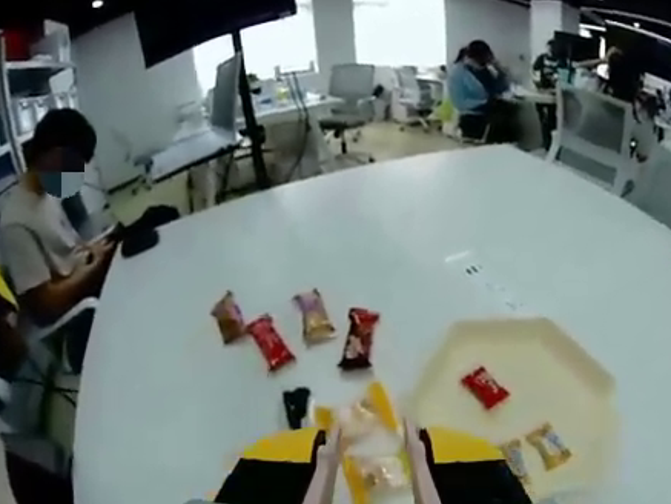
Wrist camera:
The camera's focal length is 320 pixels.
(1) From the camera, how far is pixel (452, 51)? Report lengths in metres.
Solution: 4.57 m.
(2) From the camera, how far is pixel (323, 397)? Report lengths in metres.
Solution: 0.30 m.
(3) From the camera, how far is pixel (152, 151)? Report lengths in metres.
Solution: 3.75 m.
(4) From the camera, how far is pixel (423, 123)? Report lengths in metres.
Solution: 4.17 m.
